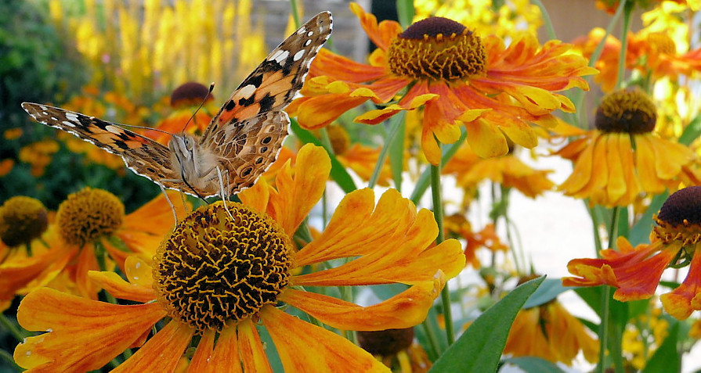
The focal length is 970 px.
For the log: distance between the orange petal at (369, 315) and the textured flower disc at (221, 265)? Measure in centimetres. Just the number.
2.6

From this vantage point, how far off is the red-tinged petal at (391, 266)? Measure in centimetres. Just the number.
14.0

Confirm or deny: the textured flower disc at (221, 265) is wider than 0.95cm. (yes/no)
yes

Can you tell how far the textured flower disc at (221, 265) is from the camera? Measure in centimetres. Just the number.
14.6

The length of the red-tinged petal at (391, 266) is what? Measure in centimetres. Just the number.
2.5

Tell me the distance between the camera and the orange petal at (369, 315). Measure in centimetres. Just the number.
13.3

